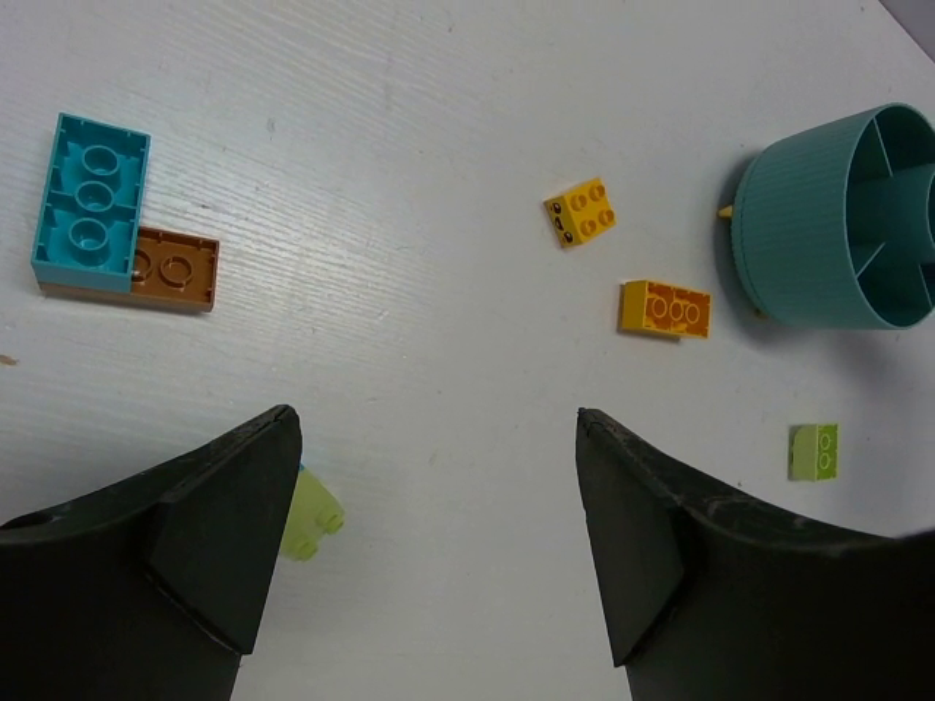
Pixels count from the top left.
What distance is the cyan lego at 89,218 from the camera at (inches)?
8.4 in.
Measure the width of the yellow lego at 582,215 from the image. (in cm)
3.5 cm.
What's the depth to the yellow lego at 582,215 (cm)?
34.3 cm.
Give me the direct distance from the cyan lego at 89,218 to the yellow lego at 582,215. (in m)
0.251 m.
